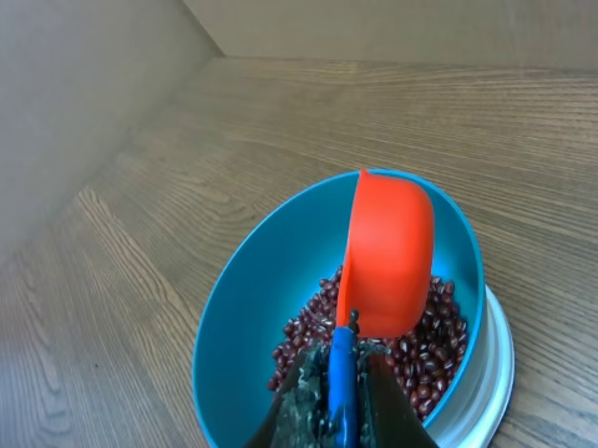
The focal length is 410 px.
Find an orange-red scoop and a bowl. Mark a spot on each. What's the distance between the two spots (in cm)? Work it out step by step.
Orange-red scoop: at (391, 222), depth ~ 14.0 cm
Bowl: at (289, 254), depth ~ 28.0 cm
Gap across the image ~ 6.2 cm
Depth gap = 28.0 - 14.0 = 14.0 cm
Distance = sqrt(gap across the image**2 + depth gap**2) = sqrt(6.2**2 + 14.0**2) = 15.3 cm
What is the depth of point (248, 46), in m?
0.749
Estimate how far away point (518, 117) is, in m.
0.358
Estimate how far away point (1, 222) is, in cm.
76.2
